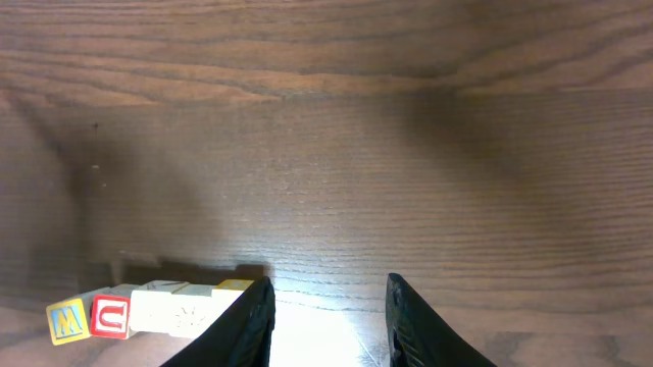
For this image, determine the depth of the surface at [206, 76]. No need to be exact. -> Around 27cm.
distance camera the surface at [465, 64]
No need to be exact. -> Roughly 26cm.
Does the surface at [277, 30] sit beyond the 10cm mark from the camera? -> yes
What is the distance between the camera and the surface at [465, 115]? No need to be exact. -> Estimated at 25cm.
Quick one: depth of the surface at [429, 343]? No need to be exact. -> I'd say 6cm.
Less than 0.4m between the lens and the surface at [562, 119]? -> yes
